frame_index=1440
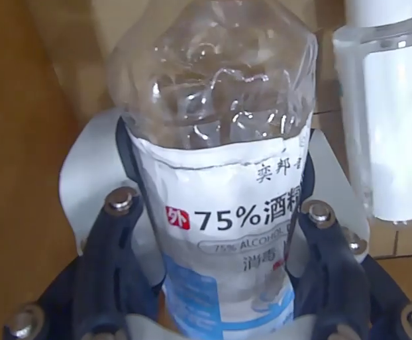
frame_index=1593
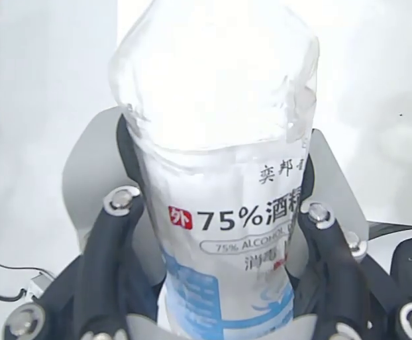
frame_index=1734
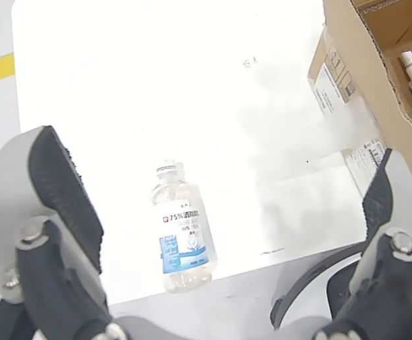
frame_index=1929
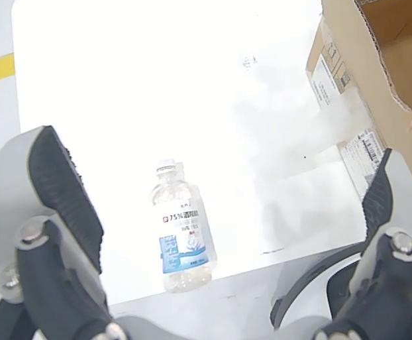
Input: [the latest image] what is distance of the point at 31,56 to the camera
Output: 55.3 centimeters or so.
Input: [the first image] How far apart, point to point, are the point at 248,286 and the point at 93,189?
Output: Straight line: 6.0 centimeters.
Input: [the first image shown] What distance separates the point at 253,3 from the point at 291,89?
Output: Just about 2.4 centimeters.
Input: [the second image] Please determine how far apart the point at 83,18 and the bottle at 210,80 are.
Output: Roughly 147.8 centimeters.
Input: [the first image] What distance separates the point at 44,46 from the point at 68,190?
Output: The distance is about 10.0 centimeters.
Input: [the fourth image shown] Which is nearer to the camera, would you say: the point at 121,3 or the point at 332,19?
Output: Closer: the point at 332,19
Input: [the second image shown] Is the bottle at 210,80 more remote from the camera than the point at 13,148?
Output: No
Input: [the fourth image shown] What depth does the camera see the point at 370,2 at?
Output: 33.1 centimeters from the camera.
